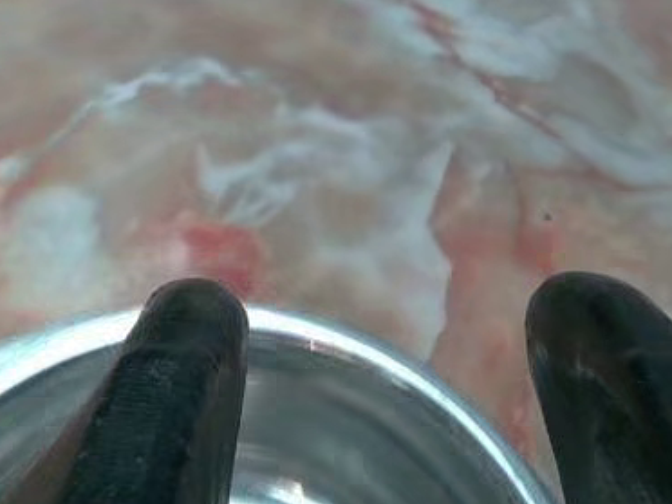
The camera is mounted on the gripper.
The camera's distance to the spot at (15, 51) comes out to 314 mm.
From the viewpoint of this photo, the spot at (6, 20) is 328 mm away.
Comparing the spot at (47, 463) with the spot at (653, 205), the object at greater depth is the spot at (653, 205).
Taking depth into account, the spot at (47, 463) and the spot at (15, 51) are 294 mm apart.
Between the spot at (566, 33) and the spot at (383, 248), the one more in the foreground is the spot at (383, 248).
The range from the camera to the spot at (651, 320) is 86 mm.
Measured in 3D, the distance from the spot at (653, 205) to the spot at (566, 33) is 130 mm.
